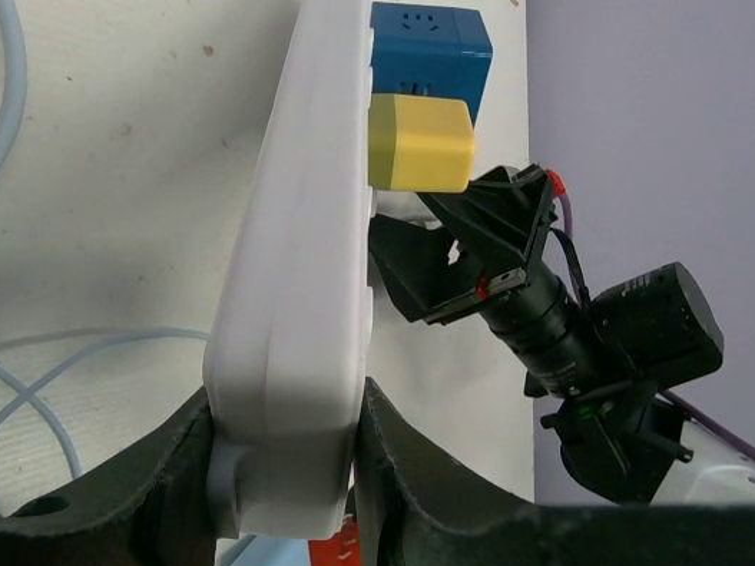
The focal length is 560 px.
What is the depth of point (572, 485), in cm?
75.8
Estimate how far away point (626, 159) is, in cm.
69.2
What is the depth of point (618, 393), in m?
0.371
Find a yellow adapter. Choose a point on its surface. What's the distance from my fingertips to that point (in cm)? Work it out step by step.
Where the fingertips would meet: pixel (292, 383), depth ≈ 14.8 cm
Yellow adapter: pixel (420, 135), depth ≈ 22.9 cm
Ahead = object depth - fingertip depth = 22.9 - 14.8 = 8.1 cm
Right of the fingertips ≈ 4.8 cm
Down from the fingertips ≈ -8.8 cm
Straight-line distance = sqrt(ahead^2 + right^2 + down^2) = sqrt(8.1^2 + 4.8^2 + (-8.8)^2) = 12.9 cm
